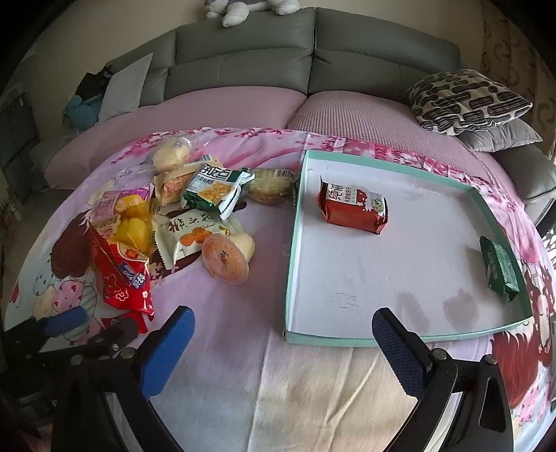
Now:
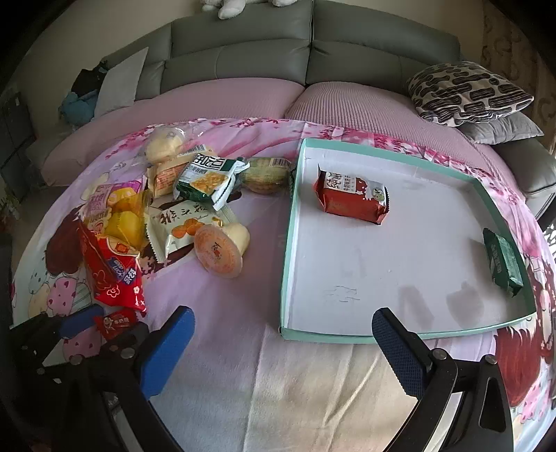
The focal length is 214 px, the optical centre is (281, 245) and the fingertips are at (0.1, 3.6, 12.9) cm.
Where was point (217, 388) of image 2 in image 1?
[225, 389]
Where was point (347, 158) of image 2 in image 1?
[348, 169]
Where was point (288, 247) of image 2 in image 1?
[292, 255]
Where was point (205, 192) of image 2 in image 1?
[212, 202]
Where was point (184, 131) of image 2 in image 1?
[190, 141]
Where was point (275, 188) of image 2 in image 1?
[279, 199]
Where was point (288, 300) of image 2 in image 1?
[292, 306]
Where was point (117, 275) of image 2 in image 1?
[128, 279]
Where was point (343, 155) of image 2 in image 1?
[344, 167]
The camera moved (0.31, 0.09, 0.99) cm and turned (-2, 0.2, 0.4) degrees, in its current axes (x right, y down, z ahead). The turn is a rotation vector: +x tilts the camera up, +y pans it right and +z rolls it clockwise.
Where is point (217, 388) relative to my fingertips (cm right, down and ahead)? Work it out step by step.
Match in image 1: (225, 389)
Lens distortion: too large to triangulate
Depth ≈ 11.9 cm
Right of the camera ≈ -4.4 cm
Down from the camera ≈ 9.8 cm
Offset = (right, down, depth) − fingertips = (-4.4, 9.8, 11.9) − (0.1, 3.6, 12.9) = (-4.5, 6.2, -1.0) cm
Between the fingers? no
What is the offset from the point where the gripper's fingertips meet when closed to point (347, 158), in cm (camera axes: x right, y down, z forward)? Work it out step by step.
Match in image 1: (348, 169)
Lens distortion: small
With the camera's turn undone = (348, 169) rotated by (2, -0.2, -0.4) degrees = (347, 160)
Shift in y = 160 − 158 = 2 px, too small to triangulate
Depth ≈ 25.6 cm
Right of the camera ≈ 8.7 cm
Down from the camera ≈ -11.5 cm
Offset = (right, down, depth) − fingertips = (8.7, -11.5, 25.6) − (0.1, 3.6, 12.9) = (8.6, -15.1, 12.7) cm
Between the fingers? no
